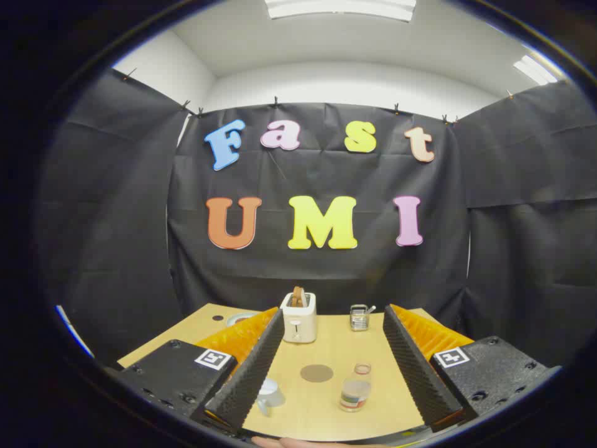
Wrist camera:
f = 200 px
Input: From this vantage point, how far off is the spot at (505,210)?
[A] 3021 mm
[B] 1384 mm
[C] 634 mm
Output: [C] 634 mm
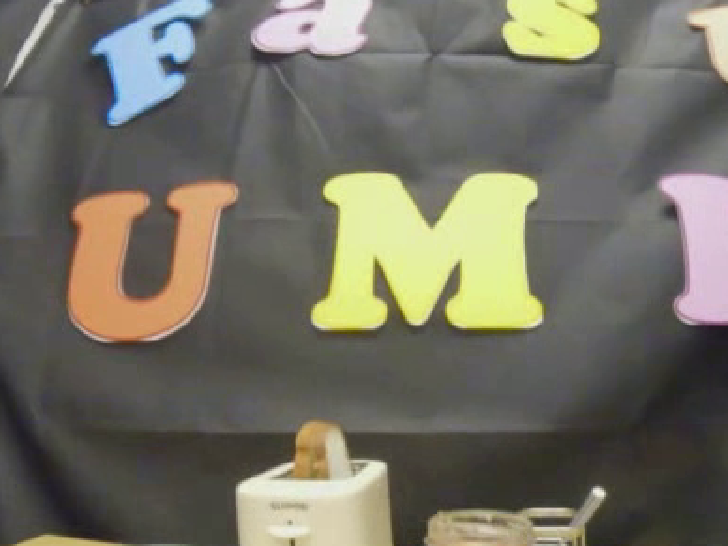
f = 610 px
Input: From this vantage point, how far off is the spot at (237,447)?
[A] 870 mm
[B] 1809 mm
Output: [A] 870 mm
